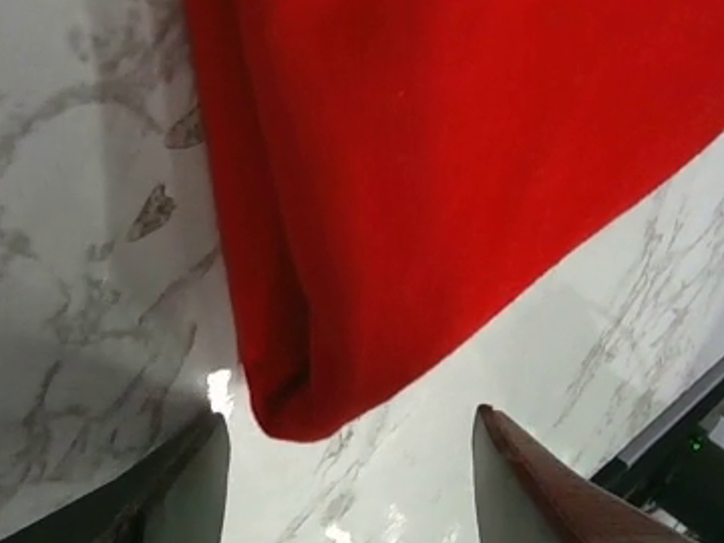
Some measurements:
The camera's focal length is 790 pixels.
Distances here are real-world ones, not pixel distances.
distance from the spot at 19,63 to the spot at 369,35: 4.1 centimetres.
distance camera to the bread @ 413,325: Not in this picture.
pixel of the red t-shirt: 503,45
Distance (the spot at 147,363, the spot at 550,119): 8.2 centimetres.
